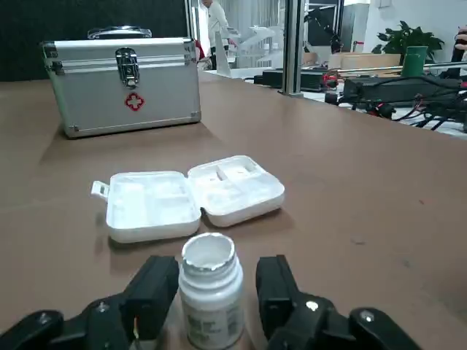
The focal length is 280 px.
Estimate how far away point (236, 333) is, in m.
0.149
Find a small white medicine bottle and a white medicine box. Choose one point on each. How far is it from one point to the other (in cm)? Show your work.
Small white medicine bottle: at (209, 288), depth: about 12.9 cm
White medicine box: at (190, 196), depth: about 27.1 cm
Gap in the image plane: about 4.6 cm
Depth gap = 27.1 - 12.9 = 14.2 cm
Straight-line distance = sqrt(gap in the image plane^2 + depth gap^2) = sqrt(4.6^2 + 14.2^2) = 14.9 cm
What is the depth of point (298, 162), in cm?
37.5
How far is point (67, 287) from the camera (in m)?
0.189
